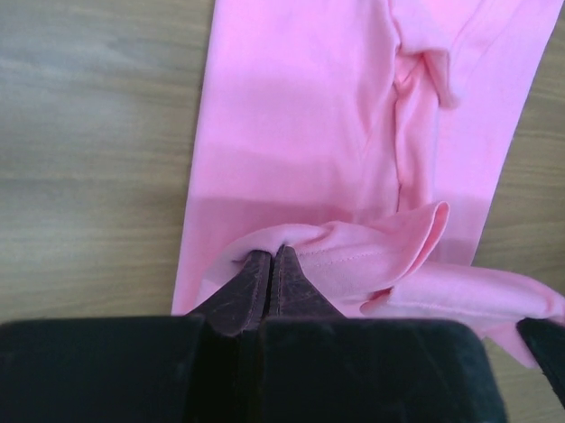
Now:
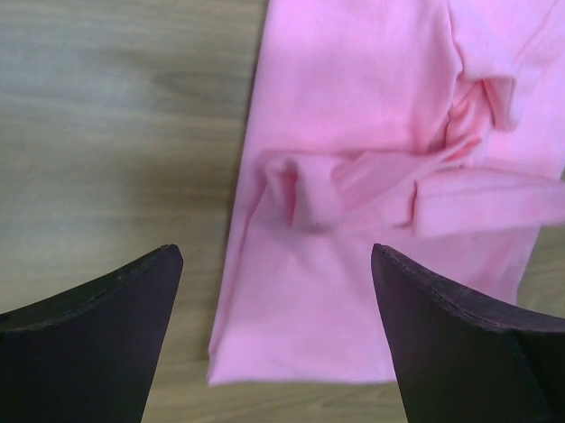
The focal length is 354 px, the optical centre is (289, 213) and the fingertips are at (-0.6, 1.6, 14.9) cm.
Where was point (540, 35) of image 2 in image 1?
[476, 18]
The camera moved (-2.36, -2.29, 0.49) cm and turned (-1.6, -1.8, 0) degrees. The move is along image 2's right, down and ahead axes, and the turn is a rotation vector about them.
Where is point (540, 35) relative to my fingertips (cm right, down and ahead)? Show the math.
Same point in image 1: (476, 18)
Lens distortion: small
With the camera's turn undone = (476, 18) rotated by (1.6, 1.8, 0) degrees = (494, 1)
Parallax in x = 494 - 540 = -46 px
Pixels from centre = 494 - 289 = 205 px
Depth = (focal length × move right - pixels from centre × move ahead) / parallax = (354 × (-2.36) - 205 × 0.49) / (-46) = (-835.44 - 100.45) / (-46) = -935.89 / (-46) = 20.3 cm
Right of the camera ≈ 14.6 cm
Down from the camera ≈ -10.3 cm
Offset = (right, down, depth) - fingertips = (14.6, -10.3, 20.3) - (-0.6, 1.6, 14.9) = (15.2, -11.9, 5.4) cm
Between the fingers? no
